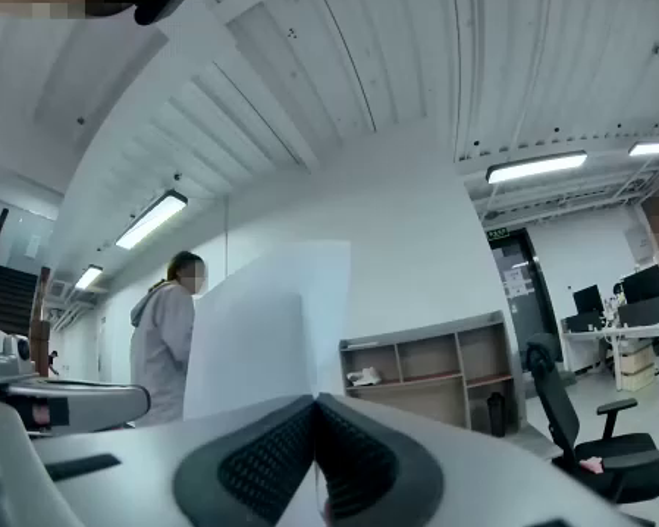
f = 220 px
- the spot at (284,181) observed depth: 6.4 feet
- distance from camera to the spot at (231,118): 4.8 feet
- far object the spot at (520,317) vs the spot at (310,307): The spot at (520,317)
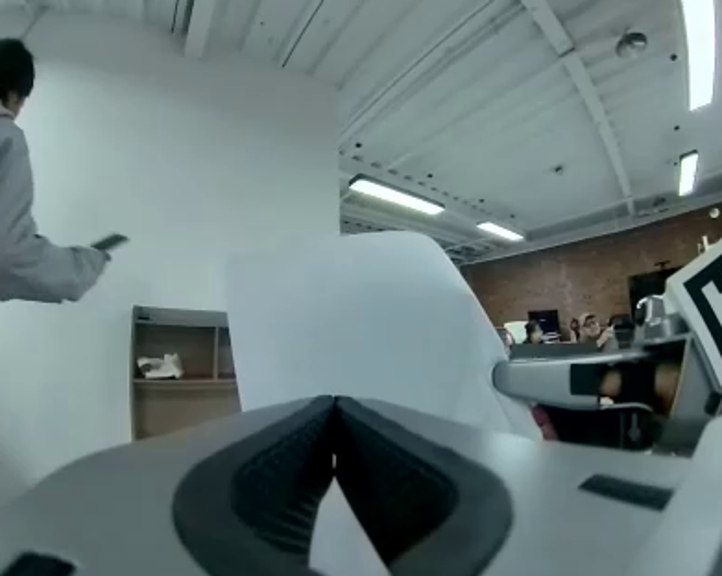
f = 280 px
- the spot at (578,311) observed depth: 13.9 feet
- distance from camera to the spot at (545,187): 10.4 feet
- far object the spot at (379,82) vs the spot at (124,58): The spot at (379,82)
